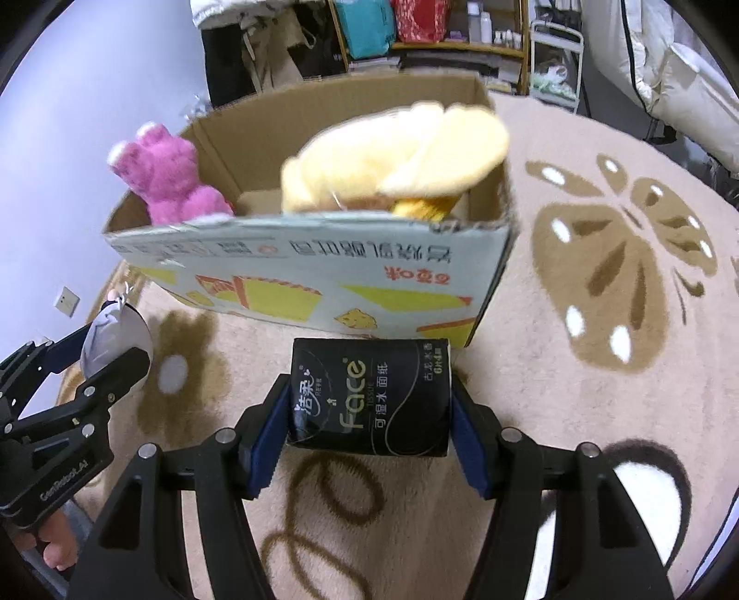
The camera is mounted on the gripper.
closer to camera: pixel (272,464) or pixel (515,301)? Should be pixel (272,464).
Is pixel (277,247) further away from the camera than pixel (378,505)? No
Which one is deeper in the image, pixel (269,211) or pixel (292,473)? Pixel (269,211) lies farther out.
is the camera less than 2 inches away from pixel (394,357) No
